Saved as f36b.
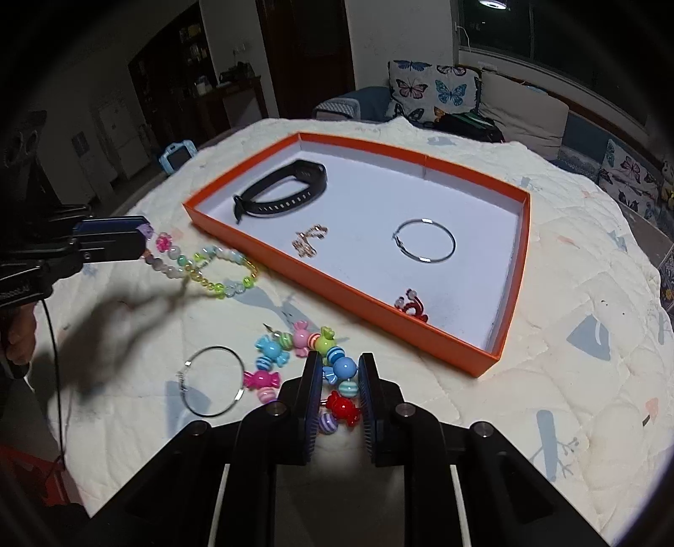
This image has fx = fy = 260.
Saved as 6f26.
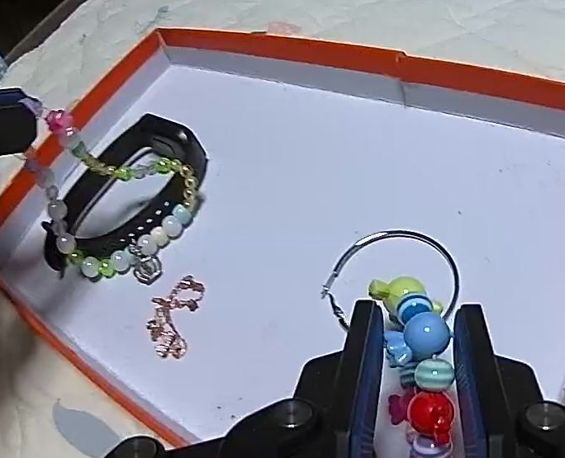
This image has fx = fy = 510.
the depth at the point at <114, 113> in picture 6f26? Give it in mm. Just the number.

319

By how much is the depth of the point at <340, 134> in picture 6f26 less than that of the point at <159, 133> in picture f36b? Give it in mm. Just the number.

2646

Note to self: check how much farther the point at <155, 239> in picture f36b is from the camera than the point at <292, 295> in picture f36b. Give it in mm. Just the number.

69

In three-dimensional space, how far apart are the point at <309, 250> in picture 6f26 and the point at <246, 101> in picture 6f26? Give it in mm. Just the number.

117

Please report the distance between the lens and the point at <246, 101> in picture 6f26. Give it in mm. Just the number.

289

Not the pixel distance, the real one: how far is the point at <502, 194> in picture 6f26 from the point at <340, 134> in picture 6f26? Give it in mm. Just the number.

87

